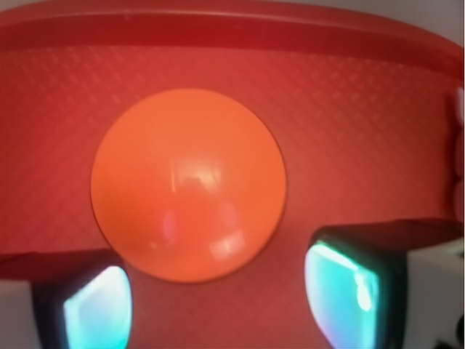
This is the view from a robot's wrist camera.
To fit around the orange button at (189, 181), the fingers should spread 7.0 centimetres.
